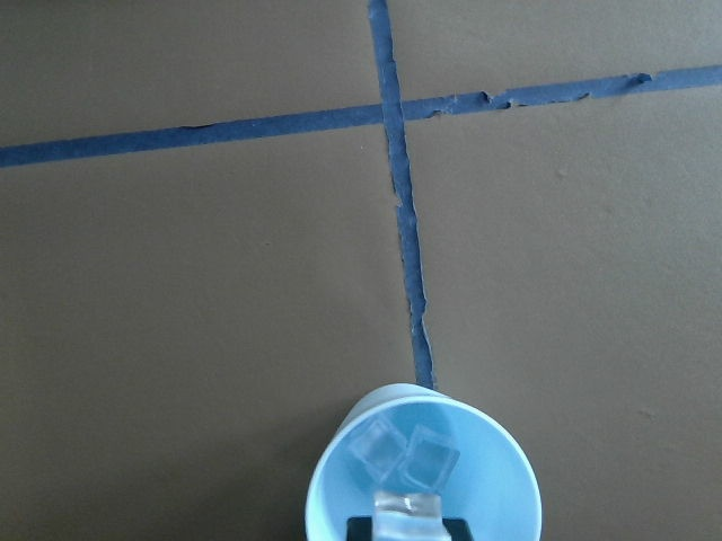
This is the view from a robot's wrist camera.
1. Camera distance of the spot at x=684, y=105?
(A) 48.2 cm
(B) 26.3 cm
(B) 26.3 cm
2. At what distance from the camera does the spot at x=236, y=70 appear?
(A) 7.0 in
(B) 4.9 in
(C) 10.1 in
(C) 10.1 in
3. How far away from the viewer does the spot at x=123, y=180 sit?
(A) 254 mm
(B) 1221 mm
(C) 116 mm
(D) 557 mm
(A) 254 mm
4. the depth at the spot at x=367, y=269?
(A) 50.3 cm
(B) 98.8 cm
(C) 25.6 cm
(C) 25.6 cm
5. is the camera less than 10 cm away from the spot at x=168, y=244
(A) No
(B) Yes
(A) No
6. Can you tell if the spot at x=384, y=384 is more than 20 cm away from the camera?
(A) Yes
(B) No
(A) Yes
